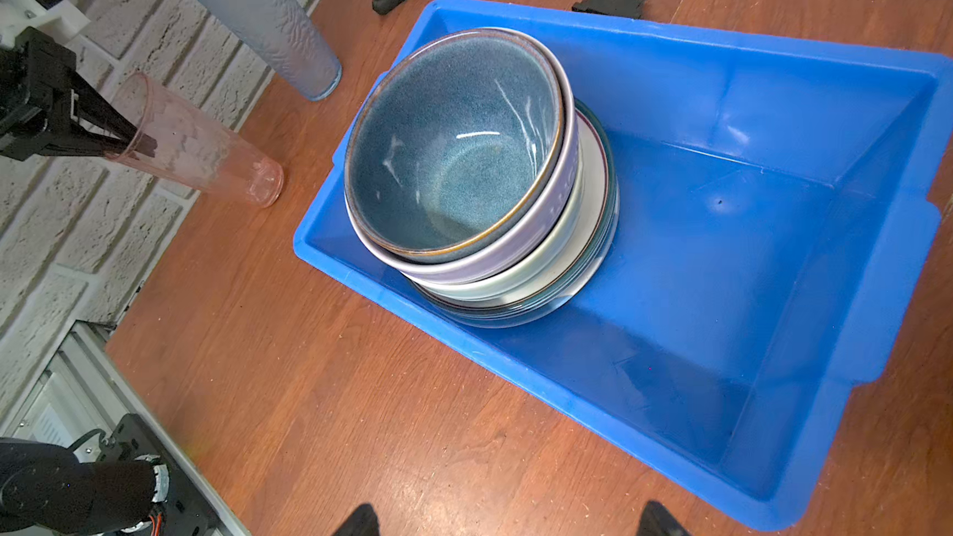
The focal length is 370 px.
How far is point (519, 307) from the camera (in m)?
0.282
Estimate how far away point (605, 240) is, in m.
0.294
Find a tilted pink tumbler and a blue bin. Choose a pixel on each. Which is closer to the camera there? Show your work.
Tilted pink tumbler: pixel (194, 145), depth ~ 38.7 cm
Blue bin: pixel (686, 41), depth ~ 23.7 cm
Comparison: 23.7 < 38.7
Answer: blue bin
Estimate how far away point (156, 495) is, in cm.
38.4
